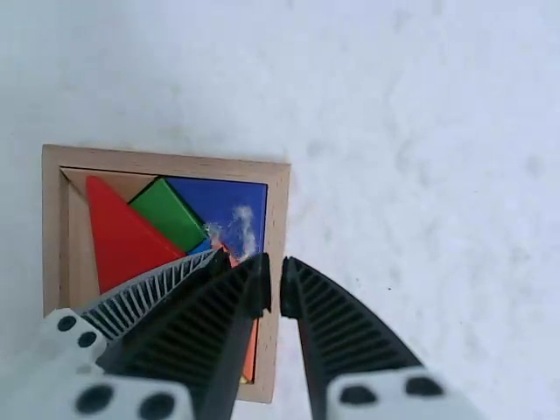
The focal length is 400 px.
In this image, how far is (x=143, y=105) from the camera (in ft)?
0.645

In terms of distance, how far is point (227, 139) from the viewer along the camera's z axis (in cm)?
19.1

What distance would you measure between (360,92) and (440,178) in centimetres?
5.3

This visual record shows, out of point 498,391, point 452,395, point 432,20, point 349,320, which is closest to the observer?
point 452,395

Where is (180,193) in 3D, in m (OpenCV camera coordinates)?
(-0.046, -0.005, 0.193)

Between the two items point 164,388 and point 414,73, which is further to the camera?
point 414,73

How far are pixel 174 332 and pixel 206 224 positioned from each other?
103mm

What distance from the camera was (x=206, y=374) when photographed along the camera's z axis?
0.084 metres

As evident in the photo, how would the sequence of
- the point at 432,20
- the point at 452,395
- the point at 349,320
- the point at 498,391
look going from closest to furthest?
the point at 452,395, the point at 349,320, the point at 432,20, the point at 498,391

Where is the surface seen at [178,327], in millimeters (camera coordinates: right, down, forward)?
(-23, 30, 95)

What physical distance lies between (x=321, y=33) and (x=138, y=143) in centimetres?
10.2

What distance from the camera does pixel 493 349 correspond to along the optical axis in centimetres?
19.1

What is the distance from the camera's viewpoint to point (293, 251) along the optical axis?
0.636 ft

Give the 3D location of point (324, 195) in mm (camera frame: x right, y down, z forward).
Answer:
(23, -4, 188)

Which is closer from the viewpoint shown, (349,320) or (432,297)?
(349,320)

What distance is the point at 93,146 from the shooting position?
0.663 feet

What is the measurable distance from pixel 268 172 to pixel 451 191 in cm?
8.4

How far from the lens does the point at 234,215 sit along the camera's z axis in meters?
0.192

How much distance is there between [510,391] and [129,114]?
0.231 m

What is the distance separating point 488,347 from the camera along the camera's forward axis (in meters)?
0.191

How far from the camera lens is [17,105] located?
20.4 centimetres

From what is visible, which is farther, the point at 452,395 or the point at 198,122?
the point at 198,122

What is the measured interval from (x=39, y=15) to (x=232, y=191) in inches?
5.13
